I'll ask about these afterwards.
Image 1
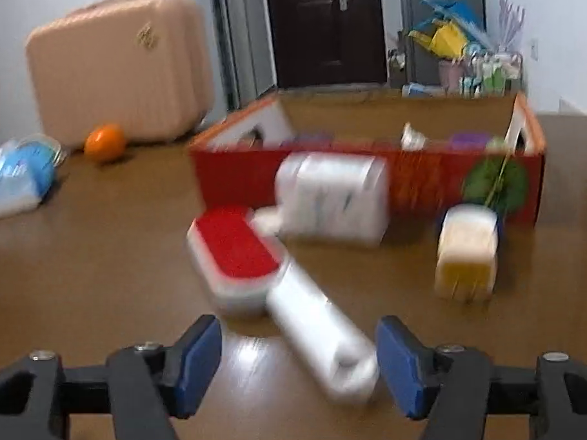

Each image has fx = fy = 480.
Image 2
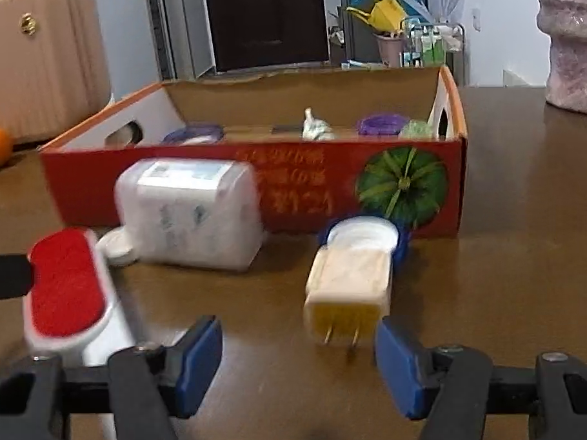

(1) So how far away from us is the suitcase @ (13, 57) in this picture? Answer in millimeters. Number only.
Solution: 566
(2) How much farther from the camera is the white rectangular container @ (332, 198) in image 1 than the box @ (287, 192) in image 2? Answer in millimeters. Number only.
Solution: 57
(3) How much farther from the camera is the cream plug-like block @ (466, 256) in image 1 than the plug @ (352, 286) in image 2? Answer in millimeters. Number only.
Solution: 77
